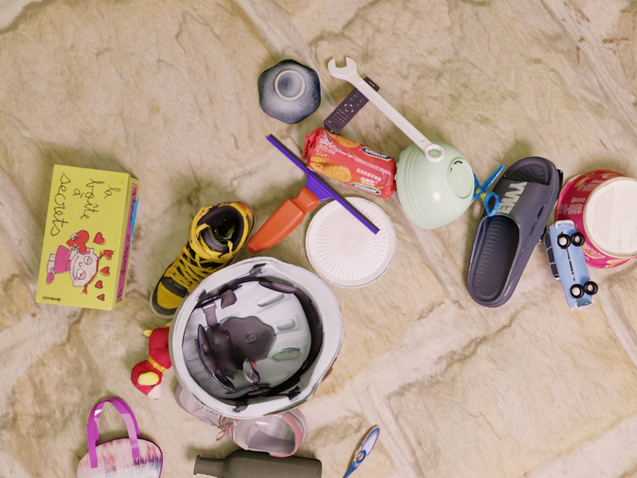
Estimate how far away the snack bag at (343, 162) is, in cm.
101.9
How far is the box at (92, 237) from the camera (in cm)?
98.3
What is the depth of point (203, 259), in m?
0.93
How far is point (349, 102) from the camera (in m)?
1.01
